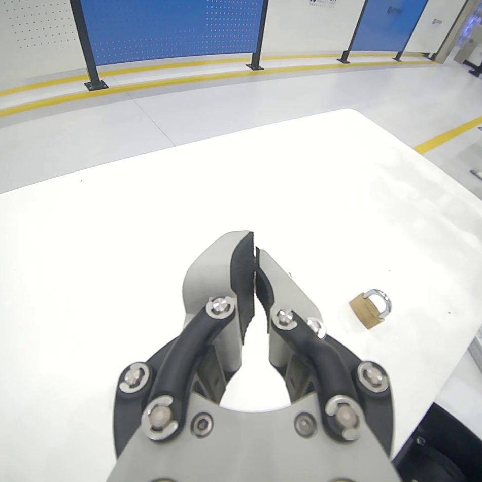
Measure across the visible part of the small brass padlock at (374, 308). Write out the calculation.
Physical size ≈ 4.4 cm
Endpoints: (362, 292), (383, 320)
Apparent size = √((383 − 362)² + (320 − 292)²) = 35 px
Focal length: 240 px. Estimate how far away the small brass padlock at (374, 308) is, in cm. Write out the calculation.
Distance from the camera = focal length × physical size ÷ apparent size = 240 × 4.4 ÷ 35 = 30.2 cm
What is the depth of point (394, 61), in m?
3.35
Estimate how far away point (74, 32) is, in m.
1.37
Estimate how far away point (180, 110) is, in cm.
164.3
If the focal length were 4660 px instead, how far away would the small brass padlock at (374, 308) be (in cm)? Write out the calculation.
Distance from the camera = focal length × physical size ÷ apparent size = 4660 × 4.4 ÷ 35 = 585.8 cm
